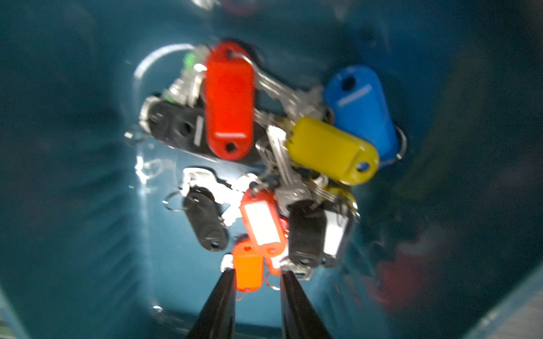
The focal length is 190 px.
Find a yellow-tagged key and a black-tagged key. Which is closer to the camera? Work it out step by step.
Yellow-tagged key: pixel (323, 149), depth ≈ 8.7 cm
Black-tagged key: pixel (200, 208), depth ≈ 11.4 cm
Depths: 8.7 < 11.4
Closer: yellow-tagged key
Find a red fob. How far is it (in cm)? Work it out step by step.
Pixel: (229, 88)
Edges: (205, 101), (253, 101)
Size in pixels = 253 - 205 = 48 px
Physical size ≈ 2.0 cm
Distance from the camera = focal length · physical size / size in pixels = 190 · 2.0 / 48 = 7.9 cm
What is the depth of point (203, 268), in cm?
14.8
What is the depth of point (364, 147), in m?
0.08
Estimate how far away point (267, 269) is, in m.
0.14
